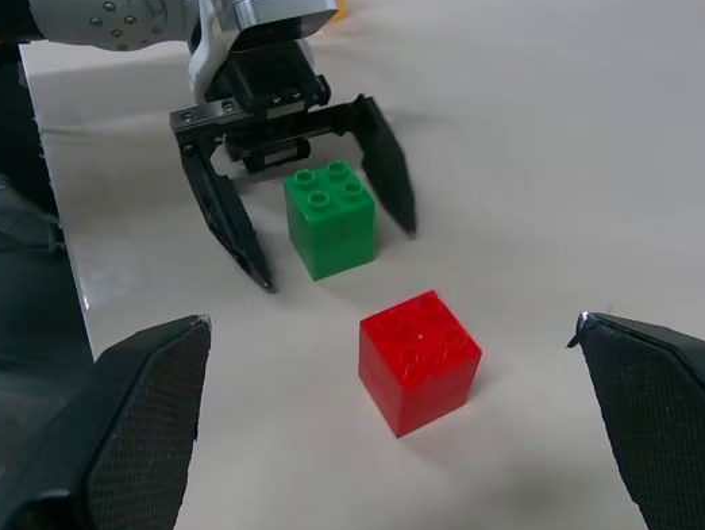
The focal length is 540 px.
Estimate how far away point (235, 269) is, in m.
0.244
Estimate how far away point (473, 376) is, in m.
0.185
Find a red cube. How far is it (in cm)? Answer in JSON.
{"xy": [419, 354], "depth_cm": 17.5}
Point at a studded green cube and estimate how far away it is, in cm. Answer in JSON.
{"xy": [331, 208], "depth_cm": 22.1}
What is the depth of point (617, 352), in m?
0.086
